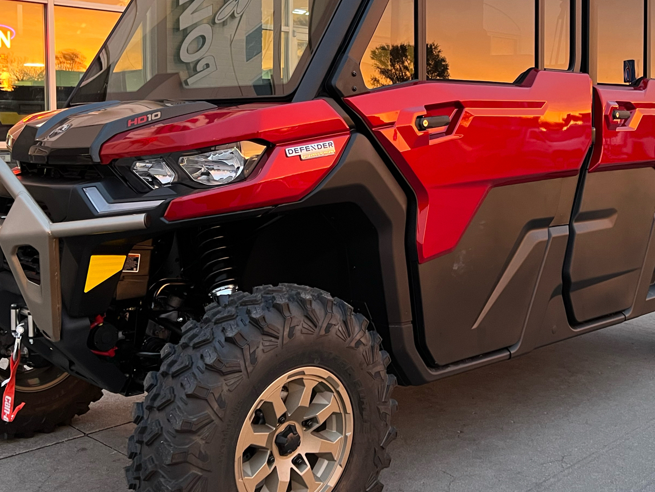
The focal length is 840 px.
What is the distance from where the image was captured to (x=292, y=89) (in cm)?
284

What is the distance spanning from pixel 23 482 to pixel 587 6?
127 inches

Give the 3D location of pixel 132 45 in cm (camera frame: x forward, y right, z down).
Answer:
(370, -86, -89)

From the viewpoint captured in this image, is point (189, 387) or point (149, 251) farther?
point (149, 251)

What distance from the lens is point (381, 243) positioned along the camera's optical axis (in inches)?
120

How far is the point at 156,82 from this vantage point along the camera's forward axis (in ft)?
11.2

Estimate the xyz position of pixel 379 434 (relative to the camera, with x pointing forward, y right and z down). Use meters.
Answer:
(2.94, 0.18, 0.65)

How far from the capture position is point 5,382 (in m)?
3.76

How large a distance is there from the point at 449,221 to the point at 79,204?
135 centimetres

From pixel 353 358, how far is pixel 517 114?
1258mm

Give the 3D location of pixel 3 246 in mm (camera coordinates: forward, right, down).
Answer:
(2691, -1012, -3)

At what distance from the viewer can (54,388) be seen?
4.04 meters

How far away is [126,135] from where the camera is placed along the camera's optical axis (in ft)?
8.67

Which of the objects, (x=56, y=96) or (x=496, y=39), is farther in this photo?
(x=56, y=96)

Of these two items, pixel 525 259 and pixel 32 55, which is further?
pixel 32 55

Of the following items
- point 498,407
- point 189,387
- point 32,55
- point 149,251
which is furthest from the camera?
point 32,55

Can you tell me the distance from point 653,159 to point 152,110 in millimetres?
2625

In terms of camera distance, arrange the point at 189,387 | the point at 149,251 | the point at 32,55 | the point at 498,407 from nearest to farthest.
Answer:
1. the point at 189,387
2. the point at 149,251
3. the point at 498,407
4. the point at 32,55

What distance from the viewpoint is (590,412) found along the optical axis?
4296 mm

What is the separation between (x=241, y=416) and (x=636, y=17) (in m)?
2.96

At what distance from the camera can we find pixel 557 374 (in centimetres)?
492

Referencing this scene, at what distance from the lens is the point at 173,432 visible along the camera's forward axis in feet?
8.27

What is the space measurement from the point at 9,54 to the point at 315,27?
769 cm
